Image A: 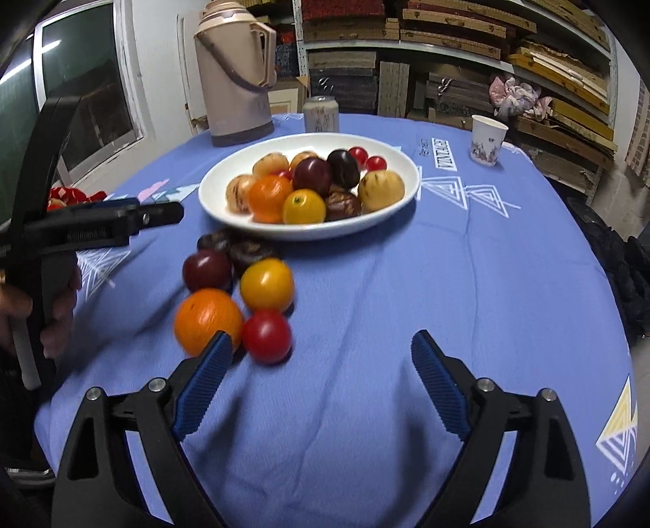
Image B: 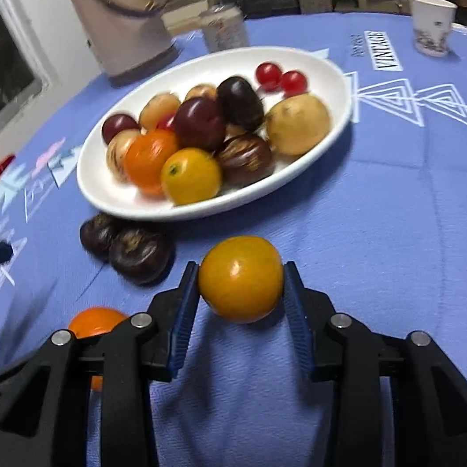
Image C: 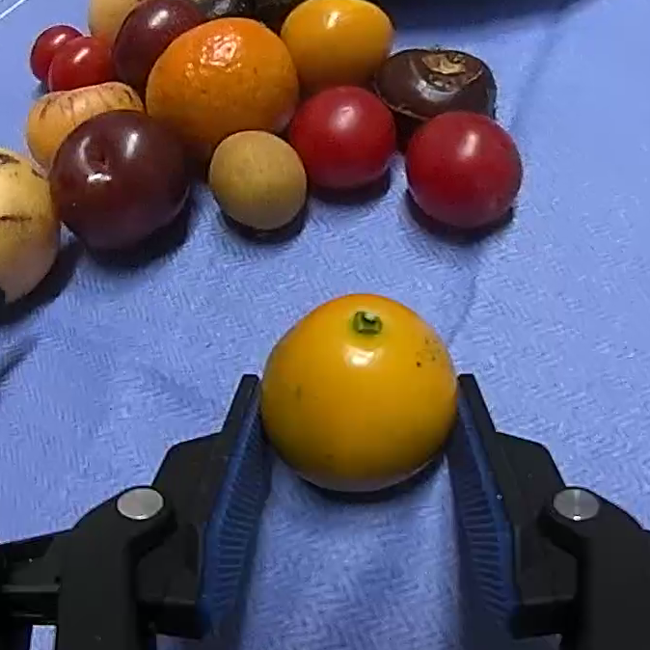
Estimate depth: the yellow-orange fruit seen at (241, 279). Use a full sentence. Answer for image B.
From where the picture was taken, the yellow-orange fruit seen at (241, 279) is about 101 mm away.

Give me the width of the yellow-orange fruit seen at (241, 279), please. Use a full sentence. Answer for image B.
Edge to edge, the yellow-orange fruit seen at (241, 279) spans 36 mm.

